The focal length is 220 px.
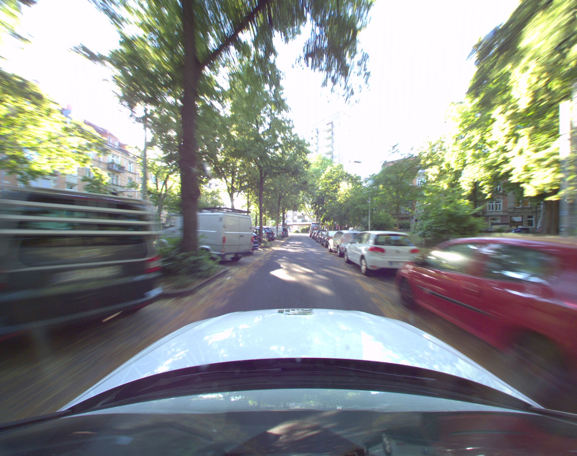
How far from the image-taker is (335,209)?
28587 mm

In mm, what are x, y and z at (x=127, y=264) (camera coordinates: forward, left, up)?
(3125, 2389, -534)

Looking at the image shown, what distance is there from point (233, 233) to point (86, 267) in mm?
5917

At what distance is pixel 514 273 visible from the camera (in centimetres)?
230

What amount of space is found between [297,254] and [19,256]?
1074 centimetres

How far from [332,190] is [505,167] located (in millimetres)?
22071

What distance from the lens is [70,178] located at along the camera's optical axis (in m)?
33.1

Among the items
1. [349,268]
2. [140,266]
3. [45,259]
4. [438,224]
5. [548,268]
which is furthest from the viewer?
[438,224]

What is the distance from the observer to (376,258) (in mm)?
6666

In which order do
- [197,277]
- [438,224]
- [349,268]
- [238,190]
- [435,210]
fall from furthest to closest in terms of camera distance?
[238,190]
[435,210]
[438,224]
[349,268]
[197,277]

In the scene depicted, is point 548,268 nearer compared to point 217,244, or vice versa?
point 548,268

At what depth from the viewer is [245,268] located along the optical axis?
26.8 feet

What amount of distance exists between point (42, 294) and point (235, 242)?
643 centimetres

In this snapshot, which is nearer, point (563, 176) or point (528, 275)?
point (528, 275)

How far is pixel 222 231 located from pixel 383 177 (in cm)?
1031

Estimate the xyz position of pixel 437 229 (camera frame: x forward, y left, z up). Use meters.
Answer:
(13.47, -9.07, -0.16)

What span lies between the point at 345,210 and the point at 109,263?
27.2 meters

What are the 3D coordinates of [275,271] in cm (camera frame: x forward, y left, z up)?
(744, 58, -154)

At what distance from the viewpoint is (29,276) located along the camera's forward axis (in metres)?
2.42

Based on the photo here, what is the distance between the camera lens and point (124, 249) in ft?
10.4

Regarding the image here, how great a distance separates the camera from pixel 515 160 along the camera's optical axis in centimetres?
1548

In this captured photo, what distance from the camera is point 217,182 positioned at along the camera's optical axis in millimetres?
33975
